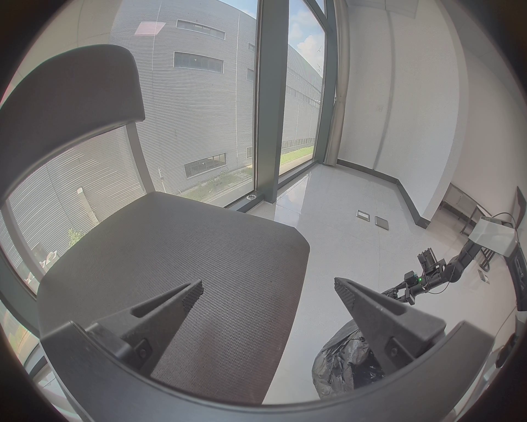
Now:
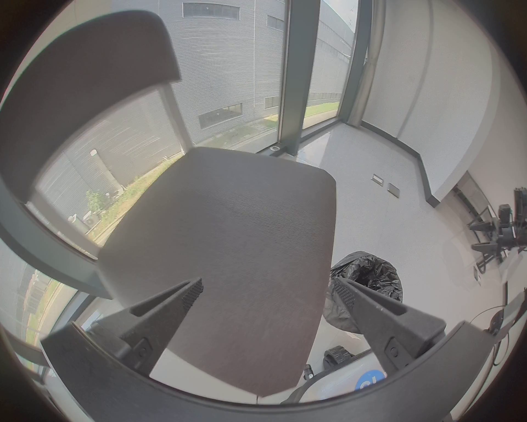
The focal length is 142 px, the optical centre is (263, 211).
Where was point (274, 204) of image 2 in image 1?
[210, 314]
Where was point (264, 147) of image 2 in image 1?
[240, 196]
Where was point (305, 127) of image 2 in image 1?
[281, 172]
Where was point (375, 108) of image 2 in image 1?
[349, 145]
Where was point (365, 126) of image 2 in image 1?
[341, 163]
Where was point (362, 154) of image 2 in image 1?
[343, 191]
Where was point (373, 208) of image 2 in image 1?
[365, 248]
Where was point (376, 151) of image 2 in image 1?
[356, 186]
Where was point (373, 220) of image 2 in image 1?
[368, 262]
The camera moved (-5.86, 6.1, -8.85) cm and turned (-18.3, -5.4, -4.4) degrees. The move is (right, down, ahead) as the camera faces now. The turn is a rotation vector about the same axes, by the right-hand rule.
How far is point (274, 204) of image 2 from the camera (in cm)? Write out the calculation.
Same point in image 1: (210, 314)
Lens distortion: too large to triangulate
Depth ≈ 22.1 cm
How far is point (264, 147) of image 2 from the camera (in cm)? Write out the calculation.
Same point in image 1: (240, 196)
Lens distortion: small
Without the rotation = (240, 196) rotated by (18.3, 5.4, 4.4) degrees = (255, 146)
Parallax in x = 255 - 264 = -9 px, too small to triangulate
Depth ≈ 100.7 cm
